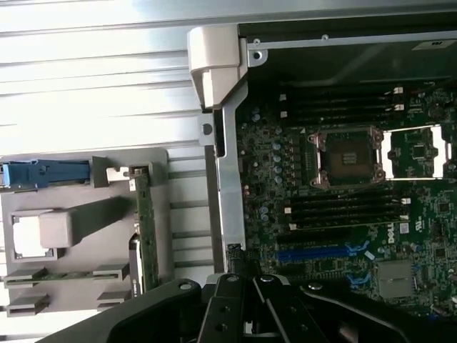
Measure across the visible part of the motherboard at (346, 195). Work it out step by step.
Real span ≈ 25.1 cm
Endpoints: (346, 86), (346, 284)
Apparent span = 284 - 86 = 198 px
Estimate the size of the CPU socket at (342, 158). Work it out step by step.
Real span ≈ 8.2 cm
Endpoints: (316, 160), (380, 156)
Apparent span = √((380 - 316)² + (160 - 156)²) = 64 px
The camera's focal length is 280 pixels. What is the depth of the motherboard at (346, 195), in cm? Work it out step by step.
Depth = focal length · real span / apparent span = 280 · 25.1 / 198 = 35.5 cm
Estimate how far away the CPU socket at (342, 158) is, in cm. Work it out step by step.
Depth = focal length · real span / apparent span = 280 · 8.2 / 64 = 35.9 cm
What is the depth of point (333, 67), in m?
0.292
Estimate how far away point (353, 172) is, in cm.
35.4
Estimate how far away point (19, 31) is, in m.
0.363
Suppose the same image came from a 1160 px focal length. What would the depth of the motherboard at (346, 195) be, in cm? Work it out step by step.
Depth = focal length · real span / apparent span = 1160 · 25.1 / 198 = 147.1 cm
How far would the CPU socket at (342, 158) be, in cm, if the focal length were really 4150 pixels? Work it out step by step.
Depth = focal length · real span / apparent span = 4150 · 8.2 / 64 = 531.7 cm
